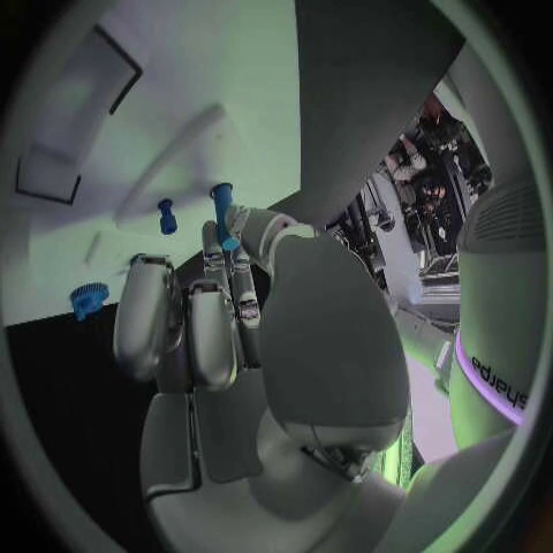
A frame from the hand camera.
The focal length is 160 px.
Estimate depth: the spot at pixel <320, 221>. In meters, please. Around 0.506 m.
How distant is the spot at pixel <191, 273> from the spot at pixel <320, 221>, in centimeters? approx 42.1 cm
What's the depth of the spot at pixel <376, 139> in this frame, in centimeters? The depth is 15.9 cm.
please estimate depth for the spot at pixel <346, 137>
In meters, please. The spot at pixel <346, 137> sits about 0.141 m away.
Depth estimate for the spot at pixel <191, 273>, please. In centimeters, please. Roughly 33.9 cm.
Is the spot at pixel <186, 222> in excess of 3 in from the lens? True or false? True
